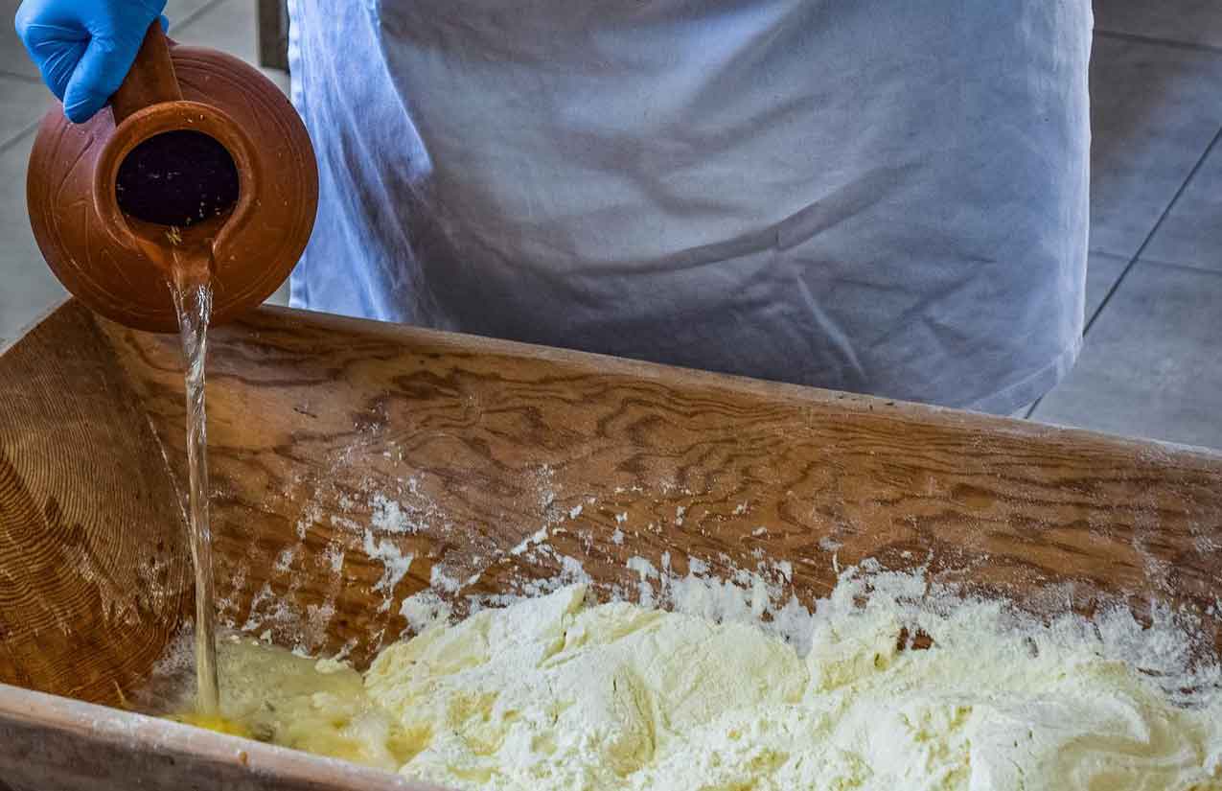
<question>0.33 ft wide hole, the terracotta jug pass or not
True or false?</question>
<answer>false</answer>
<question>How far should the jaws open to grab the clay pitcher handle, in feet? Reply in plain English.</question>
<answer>0.1 ft or so.</answer>
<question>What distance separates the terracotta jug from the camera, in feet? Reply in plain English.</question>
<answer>4.3 ft or so.</answer>
